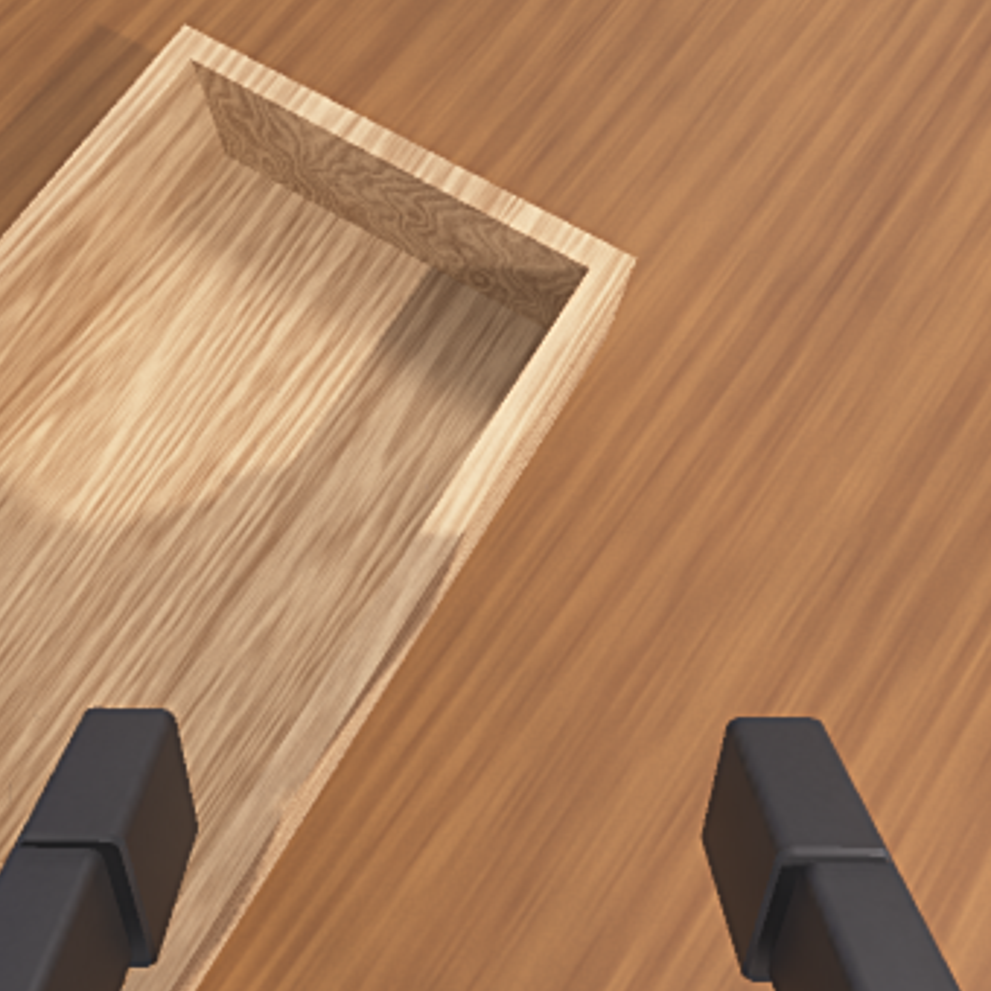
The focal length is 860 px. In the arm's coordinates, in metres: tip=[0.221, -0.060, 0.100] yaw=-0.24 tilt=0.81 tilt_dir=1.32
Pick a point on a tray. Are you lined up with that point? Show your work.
Tray: pixel (144, 502)
Where the gripper would land if lowered straight down: (447, 768)
Offset right in the picture ≈ -0.061 m
Offset up in the picture ≈ 0.051 m
Picture right, in the arm's axes = (cos(yaw), sin(yaw)) = (cos(-0.24), sin(-0.24)) = (0.971, -0.238)
Picture up, in the arm's axes = (-sin(yaw), cos(yaw)) = (0.238, 0.971)
Move = offset right × picture right + offset up × picture up = -0.061 × (0.971, -0.238) + 0.051 × (0.238, 0.971) = (-0.047, 0.064) m
New position = tip + move = (0.221, -0.060) + (-0.047, 0.064) = (0.174, 0.004) m
Distance to move = √((-0.047)² + 0.064²) = 0.079 m
Lined up (within 0.02 m)? 0.079 ≥ 0.02, so no
